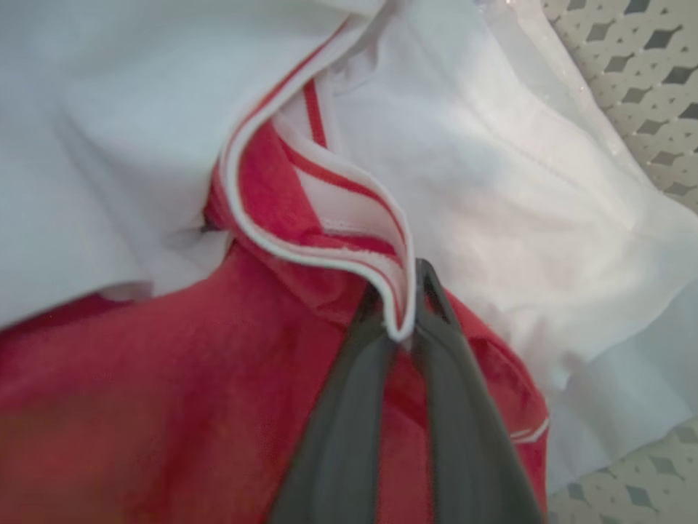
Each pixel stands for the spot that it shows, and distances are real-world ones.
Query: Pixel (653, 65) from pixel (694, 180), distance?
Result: 4 cm
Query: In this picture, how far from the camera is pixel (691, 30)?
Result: 8 cm
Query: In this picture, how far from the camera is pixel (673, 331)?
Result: 11 cm
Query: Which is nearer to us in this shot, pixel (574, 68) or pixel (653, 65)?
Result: pixel (653, 65)
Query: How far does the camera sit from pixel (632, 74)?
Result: 10 cm
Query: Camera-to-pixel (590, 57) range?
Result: 11 cm
